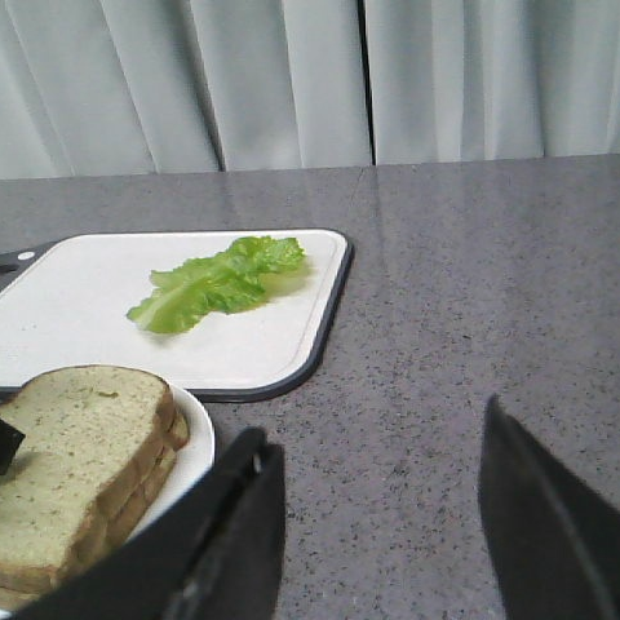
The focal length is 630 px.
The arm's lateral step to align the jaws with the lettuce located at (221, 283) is one hundred twenty-four millimetres to the left.
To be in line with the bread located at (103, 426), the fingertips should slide one hundred fifty millimetres to the left.
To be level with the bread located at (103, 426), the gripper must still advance two hundred nine millimetres.
